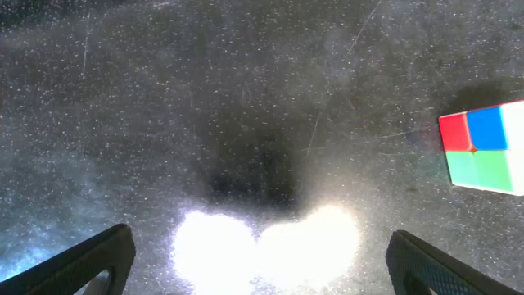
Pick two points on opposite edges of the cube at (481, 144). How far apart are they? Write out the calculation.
Physical span ≈ 5.2 cm
Endpoints: (481, 109), (481, 189)
Span in the image = 189 − 109 = 80 px
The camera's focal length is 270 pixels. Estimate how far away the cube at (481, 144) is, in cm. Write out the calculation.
Distance from the camera = focal length × physical span / span in the image = 270 × 5.2 / 80 = 17.6 cm
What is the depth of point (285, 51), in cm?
19.3
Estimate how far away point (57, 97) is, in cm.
19.0
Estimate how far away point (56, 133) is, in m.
0.19
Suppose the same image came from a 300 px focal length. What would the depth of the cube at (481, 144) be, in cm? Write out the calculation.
Distance from the camera = focal length × physical span / span in the image = 300 × 5.2 / 80 = 19.5 cm
